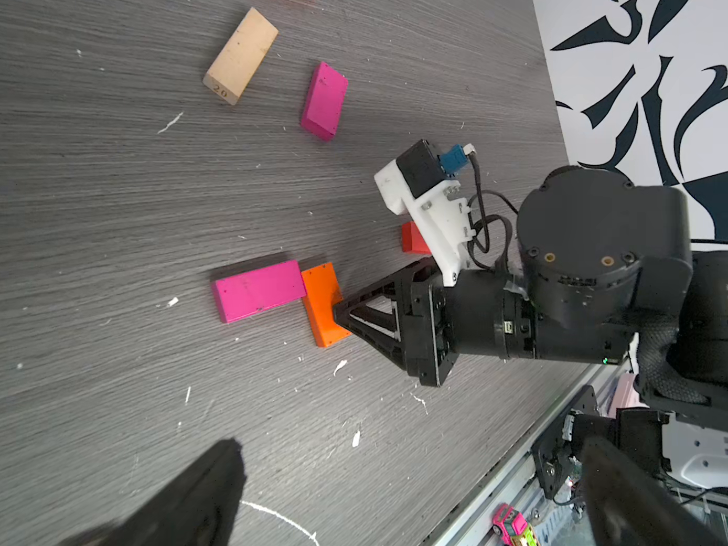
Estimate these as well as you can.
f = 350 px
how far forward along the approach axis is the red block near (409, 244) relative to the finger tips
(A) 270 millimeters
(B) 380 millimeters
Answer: (A)
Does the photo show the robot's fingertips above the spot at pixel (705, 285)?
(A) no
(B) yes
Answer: (A)
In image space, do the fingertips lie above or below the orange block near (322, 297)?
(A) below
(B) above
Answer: (A)
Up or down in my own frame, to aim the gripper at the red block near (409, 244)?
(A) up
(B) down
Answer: (B)
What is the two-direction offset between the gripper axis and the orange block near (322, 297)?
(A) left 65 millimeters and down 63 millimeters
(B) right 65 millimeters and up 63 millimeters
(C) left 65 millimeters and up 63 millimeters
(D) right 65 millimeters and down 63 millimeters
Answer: (A)
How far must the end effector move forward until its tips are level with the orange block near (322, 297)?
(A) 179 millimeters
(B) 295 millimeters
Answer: (A)
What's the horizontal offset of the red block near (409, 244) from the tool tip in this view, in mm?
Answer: right 7 millimeters
